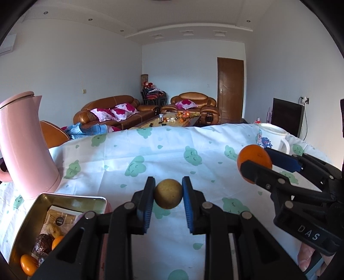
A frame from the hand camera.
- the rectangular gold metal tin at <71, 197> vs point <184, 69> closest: The rectangular gold metal tin at <71, 197>
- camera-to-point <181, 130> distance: 14.6 inches
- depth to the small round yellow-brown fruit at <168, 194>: 3.9 inches
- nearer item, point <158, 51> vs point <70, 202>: Point <70, 202>
